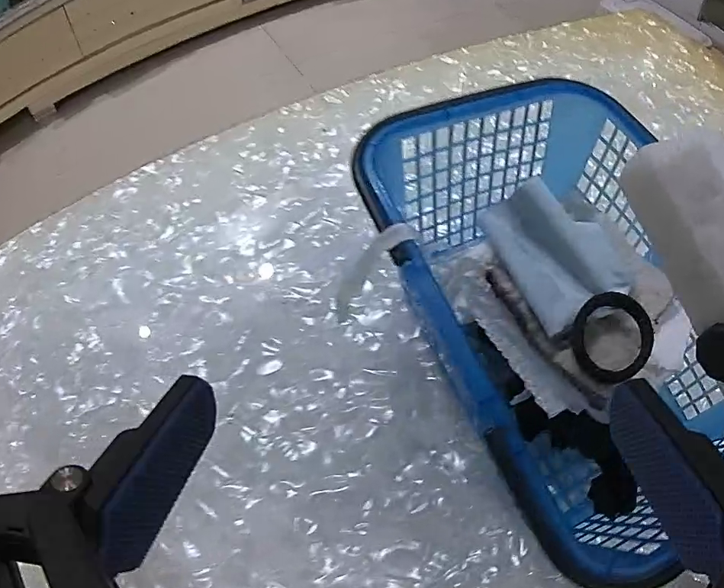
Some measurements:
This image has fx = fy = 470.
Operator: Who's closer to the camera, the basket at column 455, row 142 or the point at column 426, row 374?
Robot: The basket at column 455, row 142
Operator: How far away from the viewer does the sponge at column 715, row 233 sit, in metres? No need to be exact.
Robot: Roughly 0.11 m
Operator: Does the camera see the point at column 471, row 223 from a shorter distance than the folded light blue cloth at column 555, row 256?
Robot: No
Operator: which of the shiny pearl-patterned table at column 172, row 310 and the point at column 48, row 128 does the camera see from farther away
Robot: The point at column 48, row 128
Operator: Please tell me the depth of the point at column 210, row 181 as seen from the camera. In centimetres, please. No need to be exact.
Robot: Roughly 42 cm
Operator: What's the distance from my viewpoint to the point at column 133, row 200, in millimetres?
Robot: Roughly 419 mm
